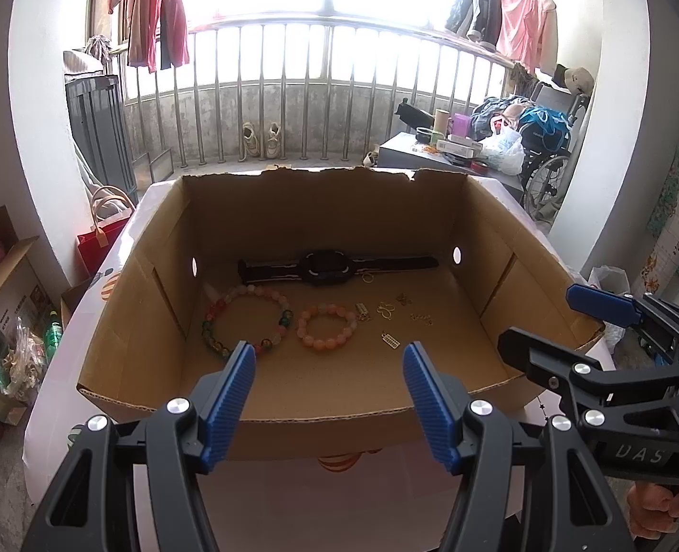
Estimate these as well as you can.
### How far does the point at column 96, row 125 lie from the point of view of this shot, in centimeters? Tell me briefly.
Close to 80.5 cm.

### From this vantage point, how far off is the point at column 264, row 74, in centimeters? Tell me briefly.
About 151.9 cm.

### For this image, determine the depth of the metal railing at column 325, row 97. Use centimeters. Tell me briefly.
It's roughly 169.2 cm from the lens.

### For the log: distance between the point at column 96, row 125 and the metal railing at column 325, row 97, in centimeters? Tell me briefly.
Approximately 140.6 cm.

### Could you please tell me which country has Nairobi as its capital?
Nairobi is the capital of Kenya.

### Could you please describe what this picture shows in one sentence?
Black gripper jaws with blue pads reach towards an open cardboard box holding a watch, two beaded bracelets and some small metal trinkets, with a railing and hanging clothes in the background.

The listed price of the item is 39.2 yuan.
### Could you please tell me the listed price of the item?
The listed price is 39.2 yuan.

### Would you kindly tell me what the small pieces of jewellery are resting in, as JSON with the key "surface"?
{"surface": "open cardboard box"}

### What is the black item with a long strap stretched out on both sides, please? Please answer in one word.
Watch

